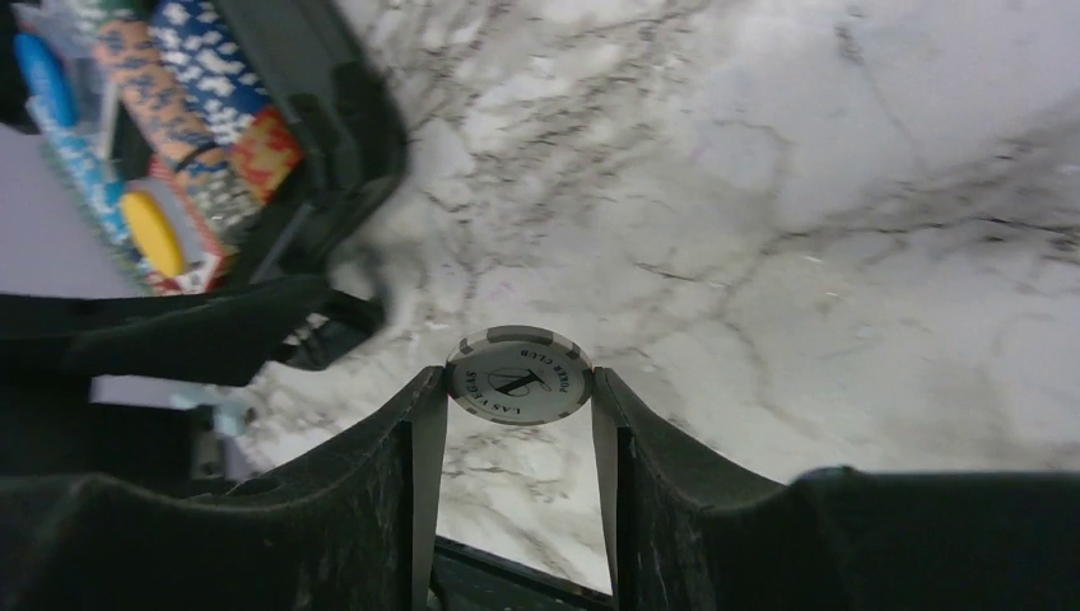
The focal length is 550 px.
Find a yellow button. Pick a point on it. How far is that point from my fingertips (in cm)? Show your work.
Where the fingertips would meet: pixel (523, 378), depth ≈ 14.9 cm
Yellow button: pixel (148, 222), depth ≈ 29.6 cm
Forward = object depth - fingertip depth = 29.6 - 14.9 = 14.7 cm
Right of the fingertips ≈ -20.9 cm
Down from the fingertips ≈ -6.6 cm
Straight-line distance = √(forward² + right² + down²) = √(14.7² + (-20.9)² + (-6.6)²) = 26.4 cm
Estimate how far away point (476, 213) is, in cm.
25.1
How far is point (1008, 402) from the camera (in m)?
0.154
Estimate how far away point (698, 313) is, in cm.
20.3
